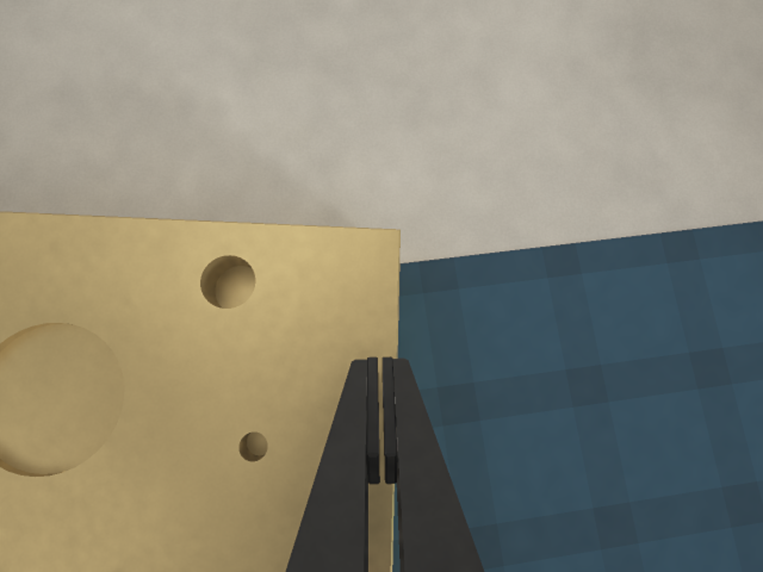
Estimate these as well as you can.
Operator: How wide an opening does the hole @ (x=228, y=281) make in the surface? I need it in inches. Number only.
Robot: 0.6
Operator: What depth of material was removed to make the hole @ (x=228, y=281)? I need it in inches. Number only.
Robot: 0.5
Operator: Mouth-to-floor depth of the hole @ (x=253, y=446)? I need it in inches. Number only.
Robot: 0.3
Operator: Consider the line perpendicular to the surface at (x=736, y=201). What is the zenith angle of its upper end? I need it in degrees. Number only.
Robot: 0
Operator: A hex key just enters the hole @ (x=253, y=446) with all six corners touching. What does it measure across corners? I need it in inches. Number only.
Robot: 0.3
